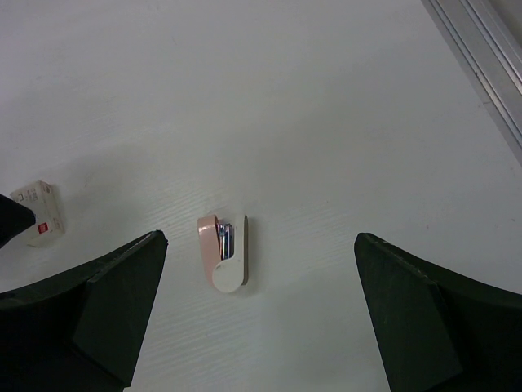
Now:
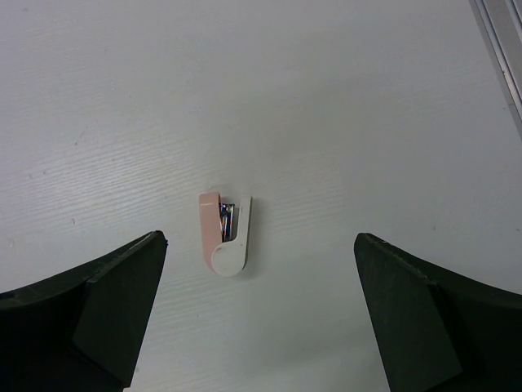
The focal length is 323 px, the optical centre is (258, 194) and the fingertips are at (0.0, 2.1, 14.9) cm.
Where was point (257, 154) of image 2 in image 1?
[249, 177]
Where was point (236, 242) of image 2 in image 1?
[234, 259]
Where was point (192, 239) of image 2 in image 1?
[195, 262]
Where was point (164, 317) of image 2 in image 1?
[175, 339]
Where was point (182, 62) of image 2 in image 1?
[176, 103]
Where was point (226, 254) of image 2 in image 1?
[225, 271]
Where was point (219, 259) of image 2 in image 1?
[220, 276]
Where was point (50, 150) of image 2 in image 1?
[64, 194]
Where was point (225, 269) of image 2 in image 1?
[226, 285]
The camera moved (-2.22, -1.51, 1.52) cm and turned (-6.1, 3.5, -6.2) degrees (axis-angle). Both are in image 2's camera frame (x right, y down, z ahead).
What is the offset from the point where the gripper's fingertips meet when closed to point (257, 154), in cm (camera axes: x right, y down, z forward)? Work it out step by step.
In image 1: (249, 177)
Lens distortion: small
Corrected for the turn = (249, 177) rotated by (6.1, -3.5, 6.2) degrees = (233, 140)
Shift in x = 233 - 257 = -24 px
Pixels from centre = 233 - 258 = -25 px
Depth = (focal length × move right - pixels from centre × move ahead) / shift = (323 × (-2.22) - (-25) × 1.52) / (-24) = (-717.06 - (-38)) / (-24) = -679.06 / (-24) = 28.3 cm
Right of the camera = (x - centre x) × depth / focal length = (257 - 258) × 28.3 / 323 = -0.1 cm
Down from the camera = (y - centre y) × depth / focal length = (154 - 194) × 28.3 / 323 = -3.5 cm
Offset = (right, down, depth) - fingertips = (-0.1, -3.5, 28.3) - (0.0, 2.1, 14.9) = (-0.1, -5.6, 13.4) cm
Is that point where the fingertips would close? no
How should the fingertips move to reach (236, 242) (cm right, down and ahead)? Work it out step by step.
In image 1: (234, 259)
Lens distortion: small
Corrected for the turn = (234, 259) rotated by (6.1, -3.5, 6.2) degrees = (210, 220)
Shift in x = 210 - 236 = -26 px
Pixels from centre = 210 - 258 = -48 px
Depth = (focal length × move right - pixels from centre × move ahead) / shift = (323 × (-2.22) - (-48) × 1.52) / (-26) = (-717.06 - (-72.96)) / (-26) = -644.1 / (-26) = 24.8 cm
Right of the camera = (x - centre x) × depth / focal length = (236 - 258) × 24.8 / 323 = -1.7 cm
Down from the camera = (y - centre y) × depth / focal length = (242 - 194) × 24.8 / 323 = 3.7 cm
Offset = (right, down, depth) - fingertips = (-1.7, 3.7, 24.8) - (0.0, 2.1, 14.9) = (-1.7, 1.6, 9.9) cm
Is that point where the fingertips would close? no
